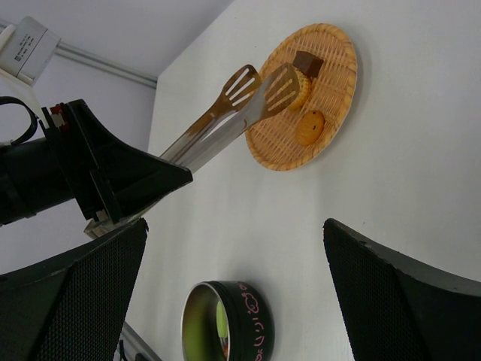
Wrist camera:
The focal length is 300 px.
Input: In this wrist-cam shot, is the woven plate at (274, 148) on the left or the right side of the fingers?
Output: Right.
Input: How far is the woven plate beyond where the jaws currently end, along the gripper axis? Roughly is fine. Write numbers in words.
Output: Eight inches.
